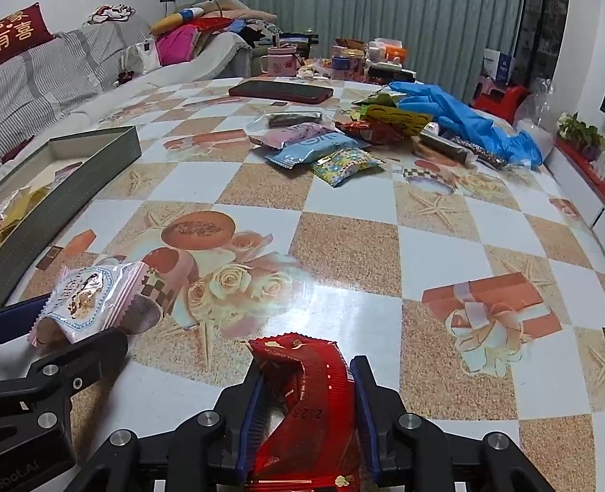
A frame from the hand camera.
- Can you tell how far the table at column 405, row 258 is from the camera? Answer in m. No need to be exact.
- Approximately 0.17 m.
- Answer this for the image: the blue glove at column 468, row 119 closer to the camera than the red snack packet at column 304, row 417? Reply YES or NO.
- NO.
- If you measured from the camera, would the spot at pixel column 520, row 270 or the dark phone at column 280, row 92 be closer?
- The spot at pixel column 520, row 270.
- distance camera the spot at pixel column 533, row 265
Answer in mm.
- Approximately 170 mm.
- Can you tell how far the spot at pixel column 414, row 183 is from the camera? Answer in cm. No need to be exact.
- Approximately 24 cm.
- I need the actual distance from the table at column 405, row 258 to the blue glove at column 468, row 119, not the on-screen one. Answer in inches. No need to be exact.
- Approximately 10 in.
